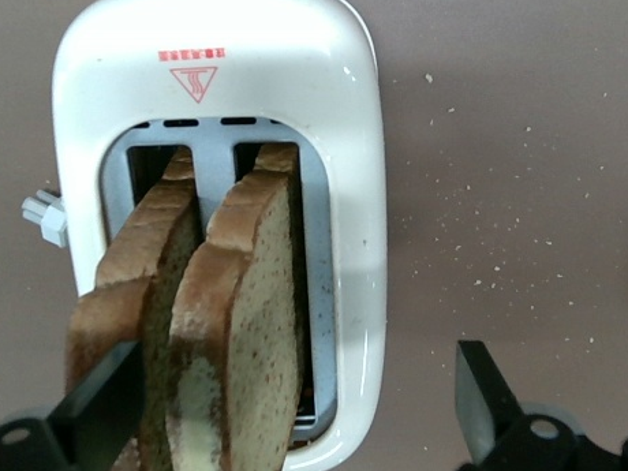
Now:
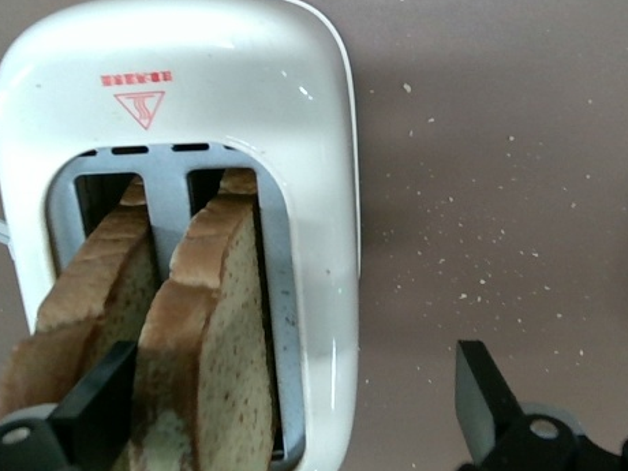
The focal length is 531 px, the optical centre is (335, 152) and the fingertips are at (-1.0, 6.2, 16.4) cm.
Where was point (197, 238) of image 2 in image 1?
[233, 206]
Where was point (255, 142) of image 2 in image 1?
[301, 117]
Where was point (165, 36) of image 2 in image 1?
[219, 15]
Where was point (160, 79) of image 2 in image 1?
[214, 56]
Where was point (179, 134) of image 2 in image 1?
[229, 108]
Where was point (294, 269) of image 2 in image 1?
[332, 239]
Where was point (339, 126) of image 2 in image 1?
[376, 106]
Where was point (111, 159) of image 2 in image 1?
[162, 131]
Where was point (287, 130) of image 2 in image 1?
[330, 106]
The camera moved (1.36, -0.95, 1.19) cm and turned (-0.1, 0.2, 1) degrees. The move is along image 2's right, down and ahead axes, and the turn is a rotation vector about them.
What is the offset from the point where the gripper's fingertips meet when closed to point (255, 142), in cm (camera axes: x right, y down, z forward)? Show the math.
In image 1: (301, 117)
Lens distortion: small
Corrected for the turn = (301, 117) rotated by (0.1, -0.2, -1) degrees = (299, 117)
Shift in x = 299 - 255 = 44 px
Pixels from centre = 299 - 335 = -36 px
Depth = (focal length · move right - pixels from centre · move ahead) / shift = (531 · 1.36 - (-36) · 1.19) / 44 = (722.16 - (-42.84)) / 44 = 765 / 44 = 17.4 cm
Right of the camera = (x - centre x) · depth / focal length = (255 - 335) · 17.4 / 531 = -2.6 cm
Down from the camera = (y - centre y) · depth / focal length = (142 - 152) · 17.4 / 531 = -0.3 cm
From the fingertips = (right, down, depth) - fingertips = (-2.6, -0.3, 17.4) - (-1.0, 6.2, 16.4) = (-1.6, -6.5, 1.0) cm
Between the fingers? no
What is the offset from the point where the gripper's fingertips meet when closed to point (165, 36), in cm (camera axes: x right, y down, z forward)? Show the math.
In image 1: (219, 15)
Lens distortion: small
Corrected for the turn = (219, 15) rotated by (0.1, -0.2, -1) degrees = (215, 16)
Shift in x = 215 - 165 = 50 px
Pixels from centre = 215 - 335 = -120 px
Depth = (focal length · move right - pixels from centre · move ahead) / shift = (531 · 1.36 - (-120) · 1.19) / 50 = (722.16 - (-142.8)) / 50 = 864.96 / 50 = 17.3 cm
Right of the camera = (x - centre x) · depth / focal length = (165 - 335) · 17.3 / 531 = -5.5 cm
Down from the camera = (y - centre y) · depth / focal length = (36 - 152) · 17.3 / 531 = -3.8 cm
From the fingertips = (right, down, depth) - fingertips = (-5.5, -3.8, 17.3) - (-1.0, 6.2, 16.4) = (-4.5, -10.0, 0.9) cm
Between the fingers? no
